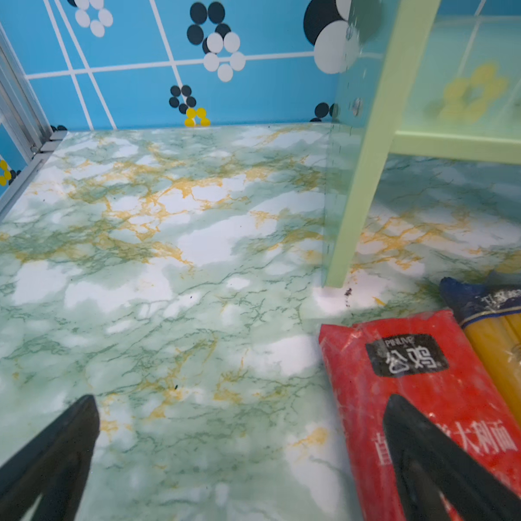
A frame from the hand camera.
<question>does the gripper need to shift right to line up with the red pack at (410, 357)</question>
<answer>Yes</answer>
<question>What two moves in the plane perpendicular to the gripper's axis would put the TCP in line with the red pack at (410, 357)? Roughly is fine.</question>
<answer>Right 0.10 meters, down 0.04 meters</answer>
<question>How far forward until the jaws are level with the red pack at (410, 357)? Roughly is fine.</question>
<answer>About 0.06 meters</answer>
